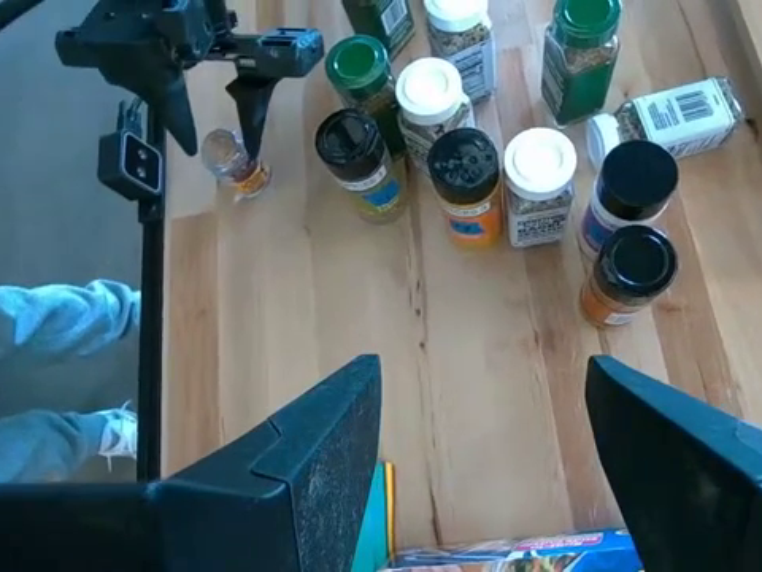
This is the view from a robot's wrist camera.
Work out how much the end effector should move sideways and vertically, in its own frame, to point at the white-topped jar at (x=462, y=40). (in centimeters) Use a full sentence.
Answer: To center the white-topped jar at (x=462, y=40) on the tool axis, the gripper moves 0.9 cm to the right and 9.3 cm up.
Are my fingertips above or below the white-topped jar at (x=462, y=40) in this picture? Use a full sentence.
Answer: In the picture, the fingertips are below the white-topped jar at (x=462, y=40).
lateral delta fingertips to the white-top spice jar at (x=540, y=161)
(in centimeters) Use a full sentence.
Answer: The arm's lateral step to align the jaws with the white-top spice jar at (x=540, y=161) is 5.4 cm to the right.
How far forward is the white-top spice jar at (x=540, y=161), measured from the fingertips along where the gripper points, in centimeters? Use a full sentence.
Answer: The approach-axis offset between the TCP and the white-top spice jar at (x=540, y=161) is 23.1 cm.
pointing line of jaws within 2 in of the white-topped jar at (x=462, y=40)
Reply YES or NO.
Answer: NO
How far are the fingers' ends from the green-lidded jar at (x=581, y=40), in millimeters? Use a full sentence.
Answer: The gap between the jaw tips and the green-lidded jar at (x=581, y=40) is about 309 mm.
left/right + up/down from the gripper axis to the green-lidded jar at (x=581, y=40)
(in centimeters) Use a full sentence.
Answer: To center the green-lidded jar at (x=581, y=40) on the tool axis, the gripper moves 8.7 cm to the right and 8.9 cm up.
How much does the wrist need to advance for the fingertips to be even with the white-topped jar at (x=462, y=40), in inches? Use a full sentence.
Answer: Along the tool axis, the white-topped jar at (x=462, y=40) sits beyond the tool tip by 12.7 in.
